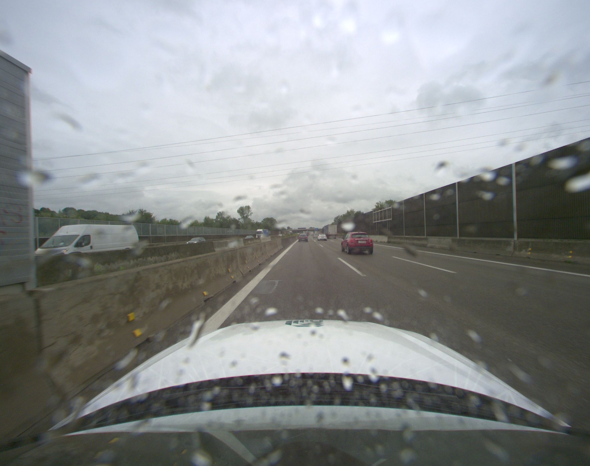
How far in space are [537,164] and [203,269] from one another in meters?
20.0

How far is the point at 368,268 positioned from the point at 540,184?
1368 centimetres

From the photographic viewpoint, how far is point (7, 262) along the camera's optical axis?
413 cm

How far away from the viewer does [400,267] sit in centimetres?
942

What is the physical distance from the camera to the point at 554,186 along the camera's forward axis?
1317 cm

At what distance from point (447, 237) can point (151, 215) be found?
160 ft

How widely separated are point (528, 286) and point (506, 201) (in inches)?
560

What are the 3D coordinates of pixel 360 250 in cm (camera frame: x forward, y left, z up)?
(1477, -420, -112)

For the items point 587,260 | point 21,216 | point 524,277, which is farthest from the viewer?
point 587,260

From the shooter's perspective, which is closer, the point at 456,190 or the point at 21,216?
the point at 21,216

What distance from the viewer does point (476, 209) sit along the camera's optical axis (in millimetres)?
19323

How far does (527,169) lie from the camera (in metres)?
14.7

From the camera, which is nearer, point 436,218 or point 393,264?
point 393,264

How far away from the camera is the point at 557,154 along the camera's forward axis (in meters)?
13.0

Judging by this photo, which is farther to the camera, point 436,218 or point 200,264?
point 436,218

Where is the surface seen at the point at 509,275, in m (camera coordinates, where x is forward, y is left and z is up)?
(7.50, -7.11, -1.39)

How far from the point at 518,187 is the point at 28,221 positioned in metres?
23.3

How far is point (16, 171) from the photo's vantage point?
427 cm

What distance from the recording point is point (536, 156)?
46.5 feet

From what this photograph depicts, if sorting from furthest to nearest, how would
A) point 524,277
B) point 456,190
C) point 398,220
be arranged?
point 398,220 → point 456,190 → point 524,277

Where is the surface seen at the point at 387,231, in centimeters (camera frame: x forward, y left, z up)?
(4114, -1648, 33)

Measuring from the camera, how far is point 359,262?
11.3 meters

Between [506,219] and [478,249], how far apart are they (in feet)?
9.58
